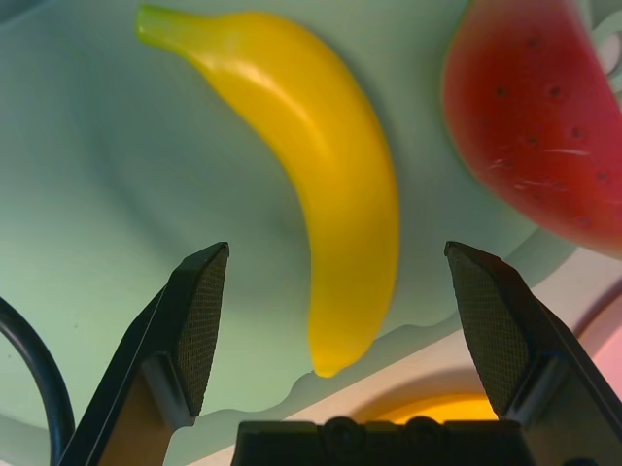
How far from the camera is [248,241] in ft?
0.513

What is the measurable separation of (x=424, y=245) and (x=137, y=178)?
0.408 ft

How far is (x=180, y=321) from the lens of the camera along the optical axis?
0.085 metres

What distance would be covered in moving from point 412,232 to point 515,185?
4.7 cm

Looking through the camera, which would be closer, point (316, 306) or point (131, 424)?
point (131, 424)

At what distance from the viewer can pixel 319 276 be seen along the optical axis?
0.164 meters

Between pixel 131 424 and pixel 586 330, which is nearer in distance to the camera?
pixel 131 424

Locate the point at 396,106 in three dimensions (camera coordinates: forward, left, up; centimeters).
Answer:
(15.1, -3.6, 5.0)

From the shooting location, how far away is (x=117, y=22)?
0.120 metres

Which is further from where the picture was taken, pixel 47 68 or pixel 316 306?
pixel 316 306

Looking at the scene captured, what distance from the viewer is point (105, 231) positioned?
0.144 meters

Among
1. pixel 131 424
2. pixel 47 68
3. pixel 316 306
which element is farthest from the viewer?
pixel 316 306

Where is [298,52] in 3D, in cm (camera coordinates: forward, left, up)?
(12.5, 0.2, 5.9)

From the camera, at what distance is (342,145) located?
0.139m

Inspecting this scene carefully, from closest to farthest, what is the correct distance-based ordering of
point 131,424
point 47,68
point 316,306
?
point 131,424, point 47,68, point 316,306

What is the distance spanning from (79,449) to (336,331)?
0.413 ft

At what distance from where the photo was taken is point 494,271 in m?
0.098

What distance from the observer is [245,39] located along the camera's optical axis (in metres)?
0.121

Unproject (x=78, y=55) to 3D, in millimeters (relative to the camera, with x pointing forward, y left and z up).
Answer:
(122, 73, 57)

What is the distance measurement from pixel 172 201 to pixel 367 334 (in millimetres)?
106

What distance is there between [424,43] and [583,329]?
0.606ft

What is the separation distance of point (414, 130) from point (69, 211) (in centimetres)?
13.7

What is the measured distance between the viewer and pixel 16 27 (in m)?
0.117
